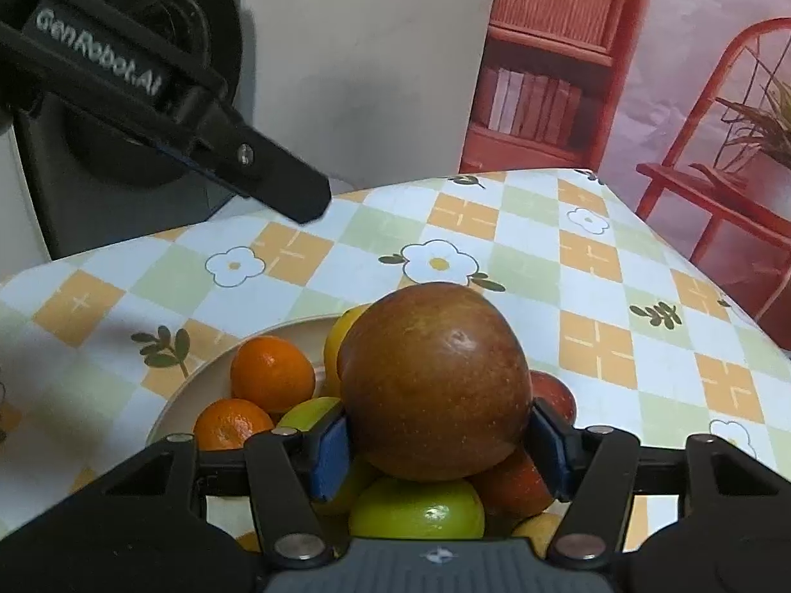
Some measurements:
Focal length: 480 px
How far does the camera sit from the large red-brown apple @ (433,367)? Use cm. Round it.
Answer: It's about 11 cm away.
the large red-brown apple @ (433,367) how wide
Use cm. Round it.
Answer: Approximately 5 cm.
